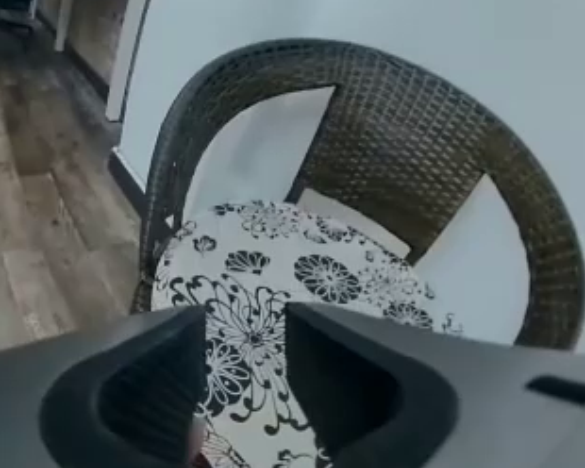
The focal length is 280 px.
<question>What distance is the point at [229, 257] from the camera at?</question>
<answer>31.5 cm</answer>
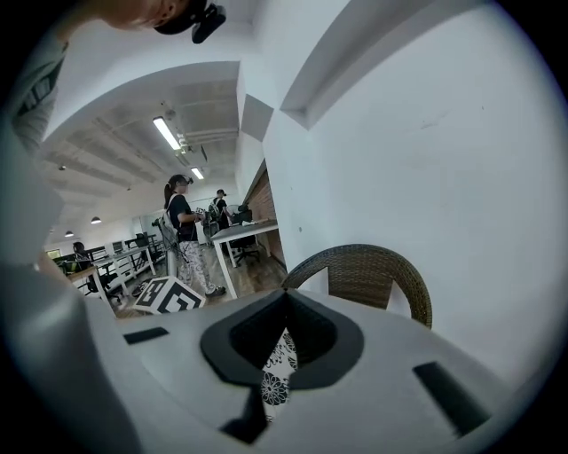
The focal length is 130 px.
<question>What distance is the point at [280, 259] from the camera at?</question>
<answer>198.3 cm</answer>
